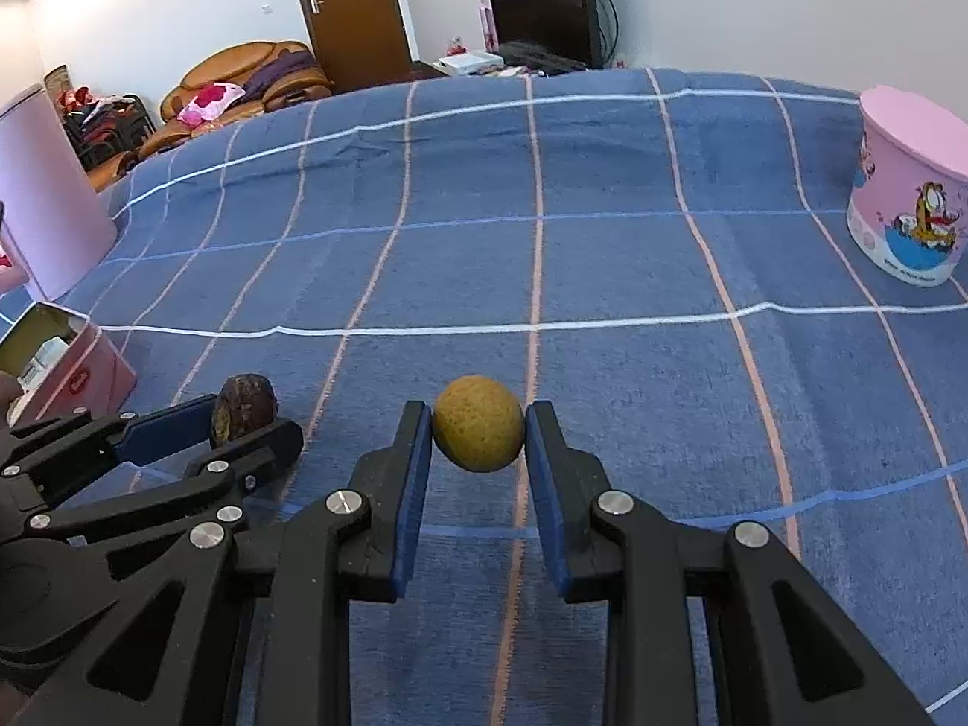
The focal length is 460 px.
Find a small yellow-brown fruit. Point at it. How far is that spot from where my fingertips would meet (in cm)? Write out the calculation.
Where the fingertips would meet: at (476, 421), depth ≈ 12.9 cm
Small yellow-brown fruit: at (478, 433), depth ≈ 11.0 cm
Forward = object depth - fingertip depth = 11.0 - 12.9 = -1.9 cm
Right of the fingertips ≈ 0.0 cm
Down from the fingertips ≈ -0.2 cm
Total distance = √(forward² + right² + down²) = √((-1.9)² + 0.0² + (-0.2)²) = 1.9 cm
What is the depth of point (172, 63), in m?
3.013
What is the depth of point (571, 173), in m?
0.278
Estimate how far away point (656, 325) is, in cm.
18.6
